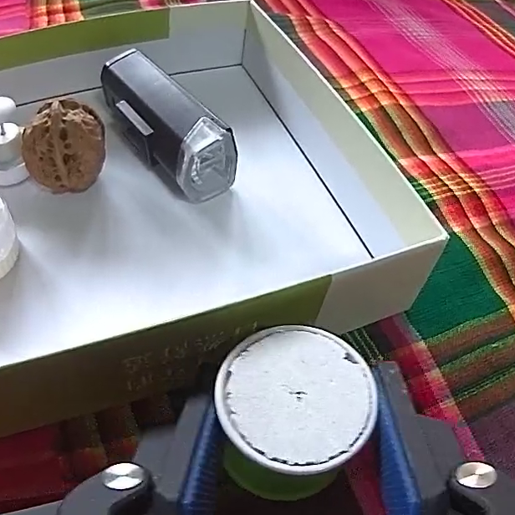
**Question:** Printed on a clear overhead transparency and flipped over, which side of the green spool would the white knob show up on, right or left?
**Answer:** right

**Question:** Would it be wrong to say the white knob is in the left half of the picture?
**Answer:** no

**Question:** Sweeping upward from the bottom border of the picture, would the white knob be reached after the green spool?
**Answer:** yes

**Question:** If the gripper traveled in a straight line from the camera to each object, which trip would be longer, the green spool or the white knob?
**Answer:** the white knob

